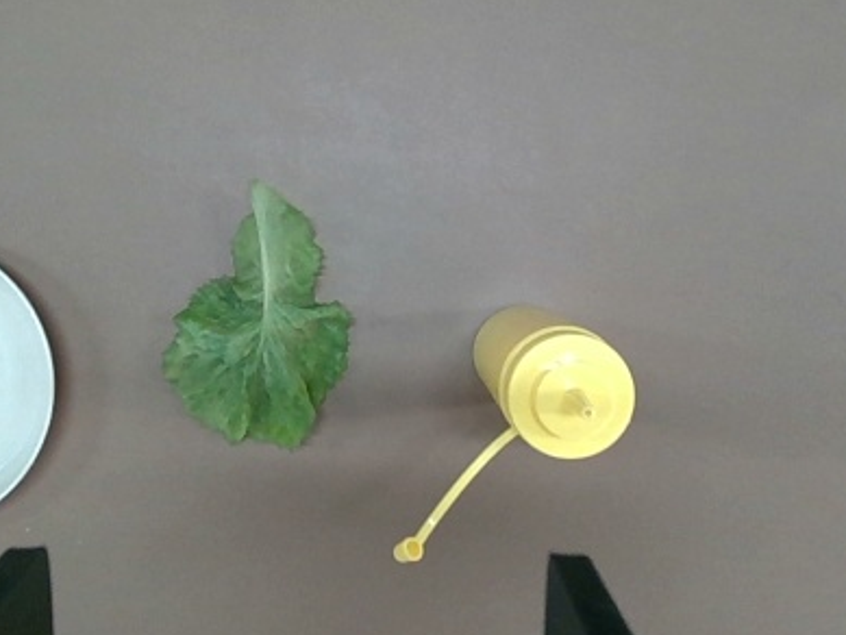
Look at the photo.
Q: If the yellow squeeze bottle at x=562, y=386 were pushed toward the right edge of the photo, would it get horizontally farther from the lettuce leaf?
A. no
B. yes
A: B
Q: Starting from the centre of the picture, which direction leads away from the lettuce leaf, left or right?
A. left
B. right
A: B
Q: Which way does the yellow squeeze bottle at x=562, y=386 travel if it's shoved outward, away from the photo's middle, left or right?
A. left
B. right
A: B
